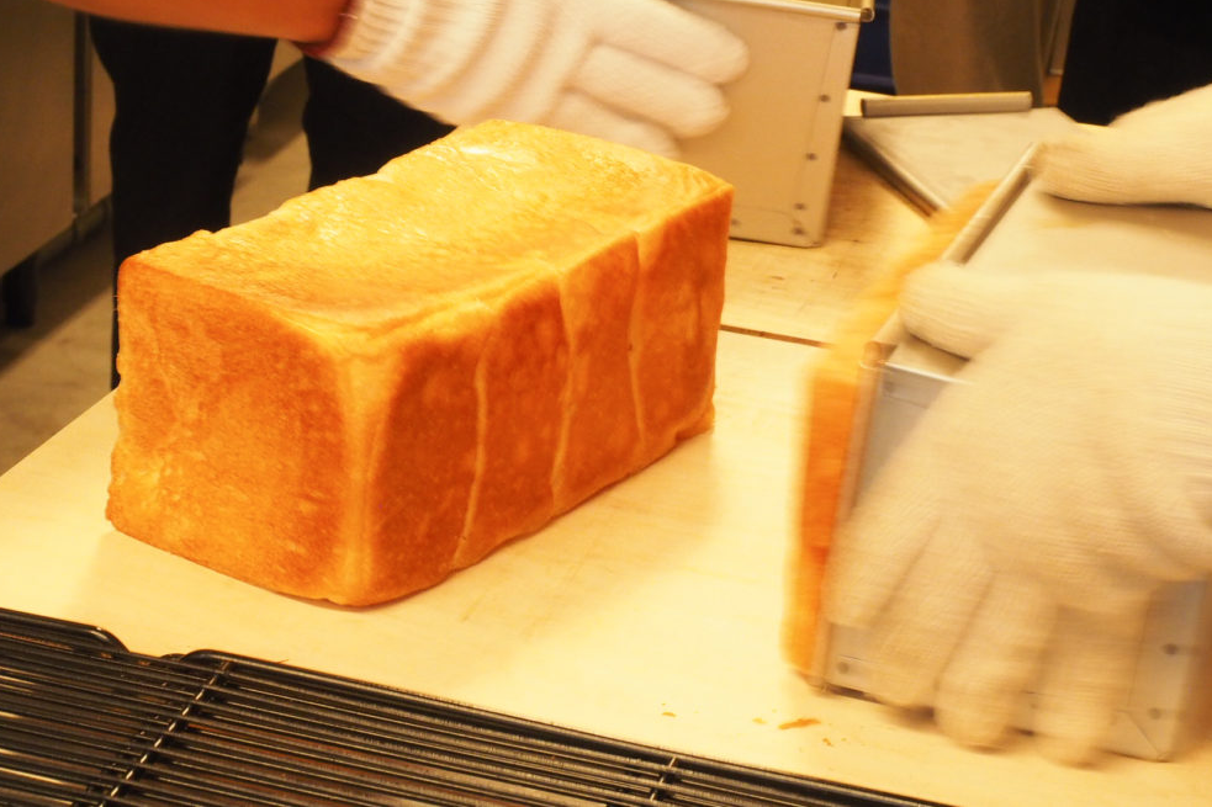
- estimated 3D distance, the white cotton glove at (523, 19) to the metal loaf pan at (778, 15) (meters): 0.17
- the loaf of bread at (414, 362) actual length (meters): 0.29
